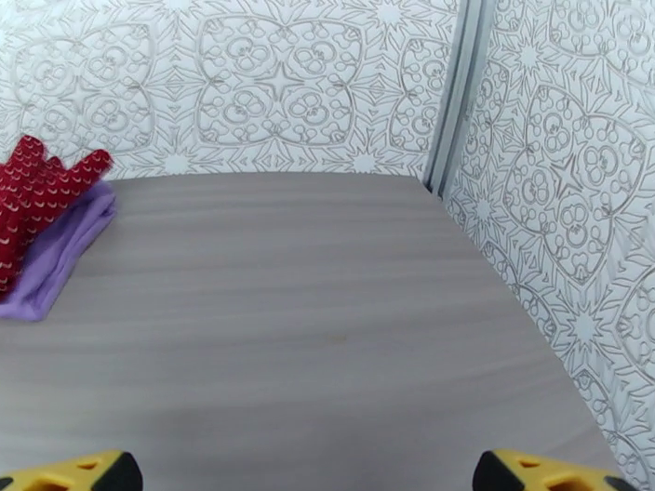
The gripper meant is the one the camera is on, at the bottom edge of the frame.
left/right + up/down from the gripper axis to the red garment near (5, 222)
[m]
left by 0.226 metres / up by 0.031 metres
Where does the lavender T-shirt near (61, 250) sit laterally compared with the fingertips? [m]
left by 0.213 metres
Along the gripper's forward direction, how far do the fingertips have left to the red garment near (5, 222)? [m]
0.150 metres
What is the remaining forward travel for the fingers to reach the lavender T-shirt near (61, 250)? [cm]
20.0 centimetres
